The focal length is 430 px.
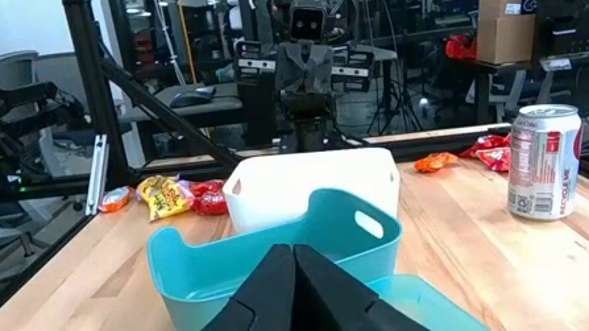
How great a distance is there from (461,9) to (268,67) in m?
3.44

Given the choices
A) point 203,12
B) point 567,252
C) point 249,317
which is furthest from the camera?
point 203,12

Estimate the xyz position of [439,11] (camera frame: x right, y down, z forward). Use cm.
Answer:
(113.9, -122.1, 358.1)

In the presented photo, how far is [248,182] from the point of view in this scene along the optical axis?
57.5cm

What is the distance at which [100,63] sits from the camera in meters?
0.70

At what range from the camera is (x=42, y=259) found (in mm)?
531

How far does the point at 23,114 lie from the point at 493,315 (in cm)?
92.3

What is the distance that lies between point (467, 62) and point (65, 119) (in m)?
2.45

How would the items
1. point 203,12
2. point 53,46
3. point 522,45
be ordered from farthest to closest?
point 203,12
point 53,46
point 522,45

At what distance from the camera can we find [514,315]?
1.192 feet

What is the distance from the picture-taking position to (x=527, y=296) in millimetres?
387

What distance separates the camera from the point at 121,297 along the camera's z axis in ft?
1.41

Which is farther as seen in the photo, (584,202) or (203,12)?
(203,12)

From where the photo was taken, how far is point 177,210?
62.9cm

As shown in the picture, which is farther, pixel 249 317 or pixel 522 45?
pixel 522 45

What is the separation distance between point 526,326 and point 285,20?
1.569ft

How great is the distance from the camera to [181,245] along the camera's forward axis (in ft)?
1.34

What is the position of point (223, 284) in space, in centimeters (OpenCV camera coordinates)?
(-7.3, 12.1, 42.6)

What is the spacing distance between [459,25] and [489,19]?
4.090ft

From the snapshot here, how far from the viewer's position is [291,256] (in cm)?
9.6

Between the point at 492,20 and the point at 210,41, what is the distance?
82.28 inches

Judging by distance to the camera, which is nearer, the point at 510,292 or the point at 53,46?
the point at 510,292

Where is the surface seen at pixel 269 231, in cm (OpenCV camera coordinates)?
(-2.7, 6.9, 44.5)
